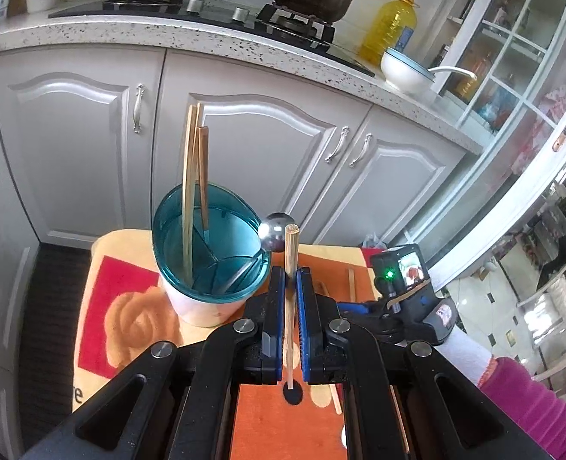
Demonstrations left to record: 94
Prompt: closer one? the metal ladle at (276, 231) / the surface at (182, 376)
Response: the surface at (182, 376)

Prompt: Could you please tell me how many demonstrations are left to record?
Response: There are 94 demonstrations left to record.

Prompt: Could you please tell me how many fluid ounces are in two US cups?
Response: There are 16 US fluid ounces in two US cups.

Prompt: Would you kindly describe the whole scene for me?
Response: A black two-jaw gripper reaches towards a container that is teal inside and holds wooden utensils and a metal ladle. Behind it are grey cabinets under a speckled countertop with a stove, a bottle of yellow liquid and a white bowl. On the right, part of a person's arm in a pink sleeve is visible near a black device with a small screen.

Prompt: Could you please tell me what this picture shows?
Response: It shows a kitchen seen from above a black gripper, with a container of utensils standing on a colourful surface in front of grey cabinets.

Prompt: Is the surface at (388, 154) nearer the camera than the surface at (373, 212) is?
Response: yes

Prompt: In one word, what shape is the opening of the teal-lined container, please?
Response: Round

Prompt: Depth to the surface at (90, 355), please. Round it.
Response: around 0.22 m

